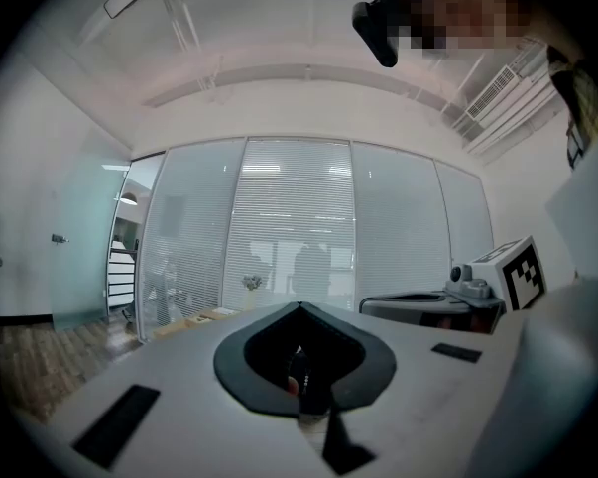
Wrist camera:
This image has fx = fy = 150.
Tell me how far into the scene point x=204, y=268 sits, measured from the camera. 1.149 m or so.
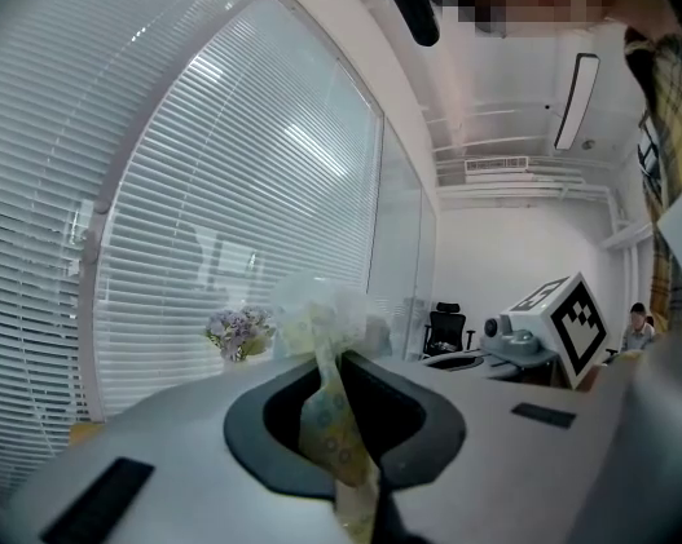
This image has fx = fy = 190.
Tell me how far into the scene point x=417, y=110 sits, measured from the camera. 1.830 m or so.
